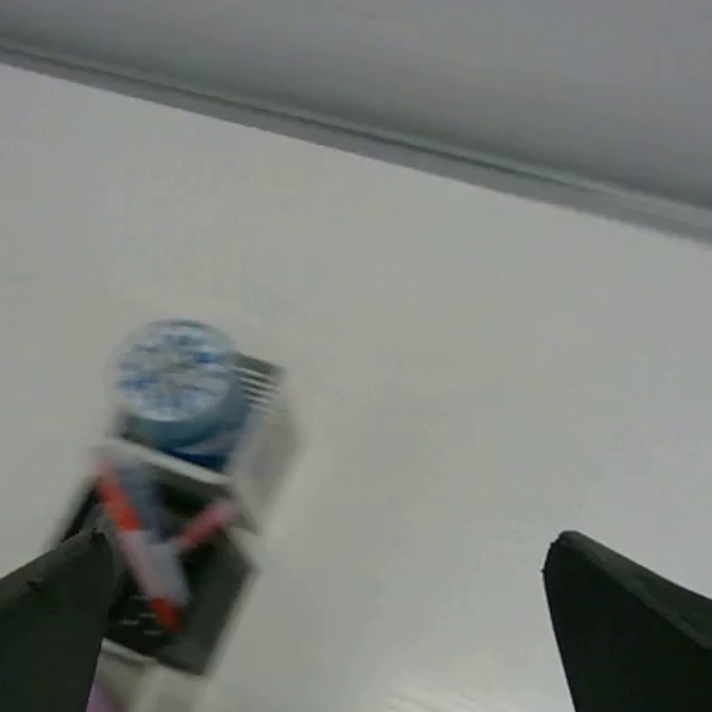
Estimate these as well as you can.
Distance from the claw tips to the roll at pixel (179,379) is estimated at 24.8 centimetres.
